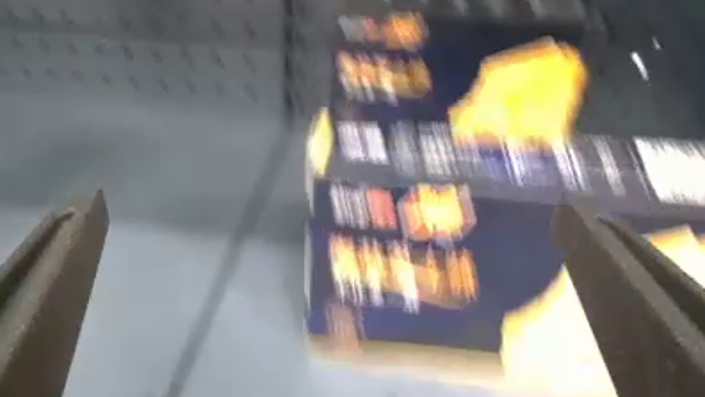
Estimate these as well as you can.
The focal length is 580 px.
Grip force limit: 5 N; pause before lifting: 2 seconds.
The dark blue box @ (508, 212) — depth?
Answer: Approximately 22.8 cm.
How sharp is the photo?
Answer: It's very blurry.
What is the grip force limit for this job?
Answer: The grip force limit is 5 N.
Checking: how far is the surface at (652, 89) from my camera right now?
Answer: Roughly 39.5 cm from the viewpoint.
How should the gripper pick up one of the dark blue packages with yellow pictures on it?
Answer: Grip it gently by its sides so that the packaging isn't crushed.
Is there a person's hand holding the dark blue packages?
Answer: No, no hand is visible.
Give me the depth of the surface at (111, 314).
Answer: Its depth is about 28.6 cm.
